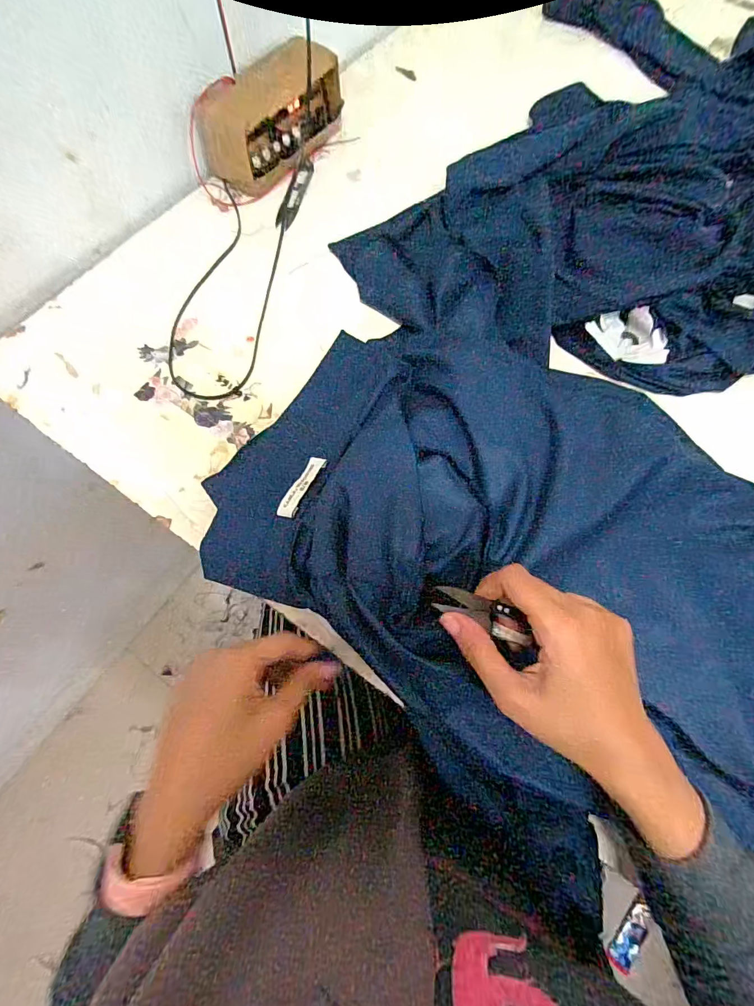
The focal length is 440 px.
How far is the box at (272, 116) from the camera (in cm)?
54.2
